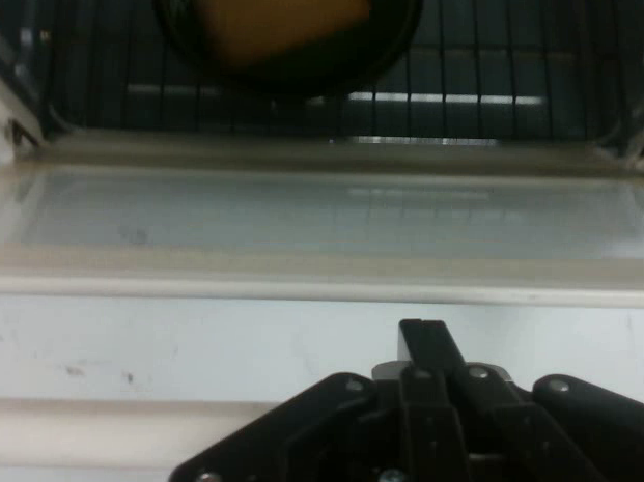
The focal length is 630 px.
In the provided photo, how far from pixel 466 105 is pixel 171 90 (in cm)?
21.1

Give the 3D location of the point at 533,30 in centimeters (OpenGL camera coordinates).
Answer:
(15.6, 15.6, -46.8)

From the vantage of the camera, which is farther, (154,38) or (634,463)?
(154,38)

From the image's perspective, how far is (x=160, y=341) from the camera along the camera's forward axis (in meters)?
0.420

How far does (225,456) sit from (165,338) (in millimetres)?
324

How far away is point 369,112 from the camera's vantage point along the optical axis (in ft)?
1.485

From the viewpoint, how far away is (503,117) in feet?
1.498

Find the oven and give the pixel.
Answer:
(319, 103)

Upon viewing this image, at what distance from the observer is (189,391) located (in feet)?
1.351

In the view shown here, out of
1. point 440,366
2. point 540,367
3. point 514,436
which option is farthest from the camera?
point 540,367

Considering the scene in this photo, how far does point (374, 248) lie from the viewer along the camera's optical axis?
1.425 feet

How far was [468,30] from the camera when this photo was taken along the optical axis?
46.8cm

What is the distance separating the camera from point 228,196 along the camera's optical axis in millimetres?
444

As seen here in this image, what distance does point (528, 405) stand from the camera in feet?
0.396

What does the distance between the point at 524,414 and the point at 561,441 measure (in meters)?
0.010

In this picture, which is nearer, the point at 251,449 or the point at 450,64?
the point at 251,449

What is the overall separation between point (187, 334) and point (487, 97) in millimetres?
271

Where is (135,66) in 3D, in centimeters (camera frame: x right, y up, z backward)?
(-13.1, 12.2, -44.2)
